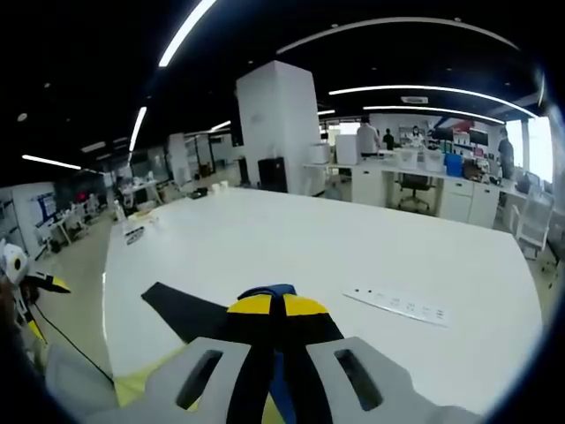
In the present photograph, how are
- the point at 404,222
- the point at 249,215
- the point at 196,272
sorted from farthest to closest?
the point at 249,215 → the point at 404,222 → the point at 196,272

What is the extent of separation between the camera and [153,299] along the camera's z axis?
16.32 inches

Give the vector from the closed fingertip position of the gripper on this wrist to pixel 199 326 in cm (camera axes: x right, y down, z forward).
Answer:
(-19.3, 20.4, 21.2)

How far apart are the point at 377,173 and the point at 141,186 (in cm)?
594.6

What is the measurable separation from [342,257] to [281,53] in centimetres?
321.0

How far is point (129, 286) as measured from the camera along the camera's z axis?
464 mm

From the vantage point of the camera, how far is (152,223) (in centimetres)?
106.8

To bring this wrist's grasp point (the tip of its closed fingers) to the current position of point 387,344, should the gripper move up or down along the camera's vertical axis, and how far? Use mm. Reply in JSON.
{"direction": "down", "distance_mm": 196}

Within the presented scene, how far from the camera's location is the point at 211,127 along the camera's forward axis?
17.407ft

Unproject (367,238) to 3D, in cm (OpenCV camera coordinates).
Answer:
(31.6, 9.4, 61.2)

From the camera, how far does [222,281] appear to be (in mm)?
502

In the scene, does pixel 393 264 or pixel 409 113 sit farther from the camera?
pixel 409 113

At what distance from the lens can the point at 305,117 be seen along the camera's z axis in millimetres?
2885

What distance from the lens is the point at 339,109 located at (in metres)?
5.617

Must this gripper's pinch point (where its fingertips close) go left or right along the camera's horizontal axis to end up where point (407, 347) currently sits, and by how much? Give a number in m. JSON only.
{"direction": "right", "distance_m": 0.232}

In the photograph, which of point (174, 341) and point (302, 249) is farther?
point (302, 249)

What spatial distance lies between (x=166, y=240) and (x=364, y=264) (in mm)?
858

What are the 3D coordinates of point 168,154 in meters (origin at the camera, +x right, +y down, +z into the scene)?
(-3.641, -1.917, 5.150)

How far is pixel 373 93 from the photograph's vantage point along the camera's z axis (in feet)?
14.522

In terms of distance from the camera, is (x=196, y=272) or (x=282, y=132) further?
(x=282, y=132)

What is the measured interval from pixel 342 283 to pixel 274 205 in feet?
2.338

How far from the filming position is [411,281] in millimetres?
378

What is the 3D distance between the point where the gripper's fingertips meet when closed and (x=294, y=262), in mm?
440

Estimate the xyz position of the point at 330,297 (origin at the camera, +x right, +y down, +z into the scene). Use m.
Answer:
(0.122, 0.201, 0.401)

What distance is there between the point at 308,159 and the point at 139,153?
5.295 metres

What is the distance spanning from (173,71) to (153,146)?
355.8 cm

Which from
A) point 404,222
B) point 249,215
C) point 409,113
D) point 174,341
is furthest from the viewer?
point 409,113
